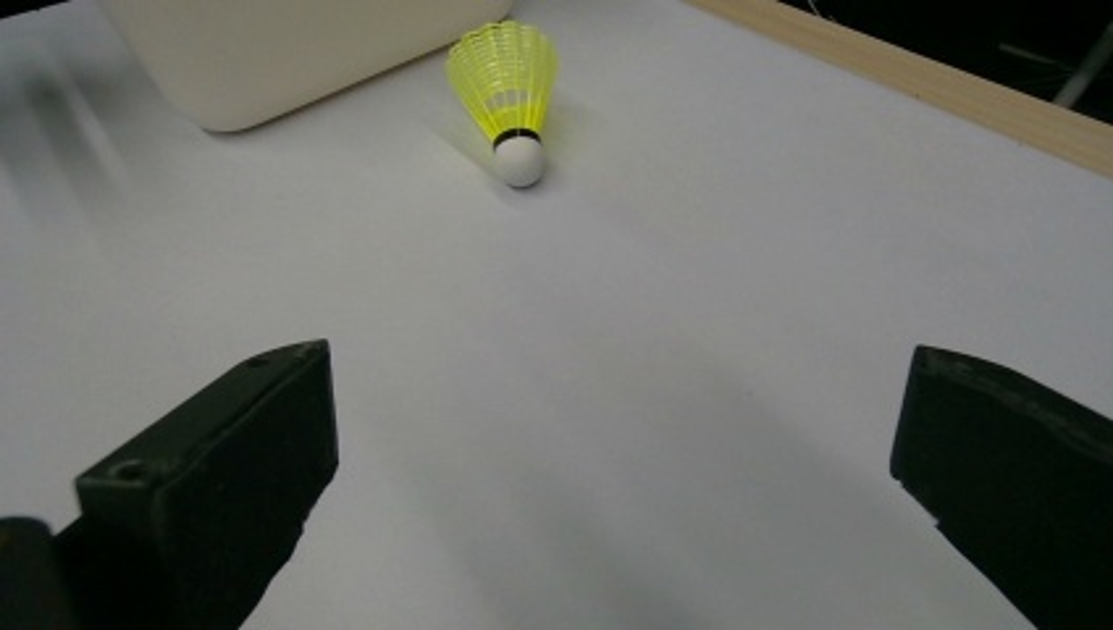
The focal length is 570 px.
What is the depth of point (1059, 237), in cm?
26.6
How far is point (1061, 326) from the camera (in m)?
0.23
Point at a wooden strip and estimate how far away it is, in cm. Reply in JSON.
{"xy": [1046, 124], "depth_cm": 35.2}
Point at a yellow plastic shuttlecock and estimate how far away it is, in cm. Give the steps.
Position in the image: (505, 64)
Endpoints: (476, 121), (553, 80)
Size in pixels = sqrt((553 - 476)^2 + (121 - 80)^2) = 87 px
Physical size: about 4.8 cm
Distance from the camera = focal length * physical size / size in pixels = 570 * 4.8 / 87 = 31.4 cm
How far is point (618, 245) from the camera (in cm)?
27.8
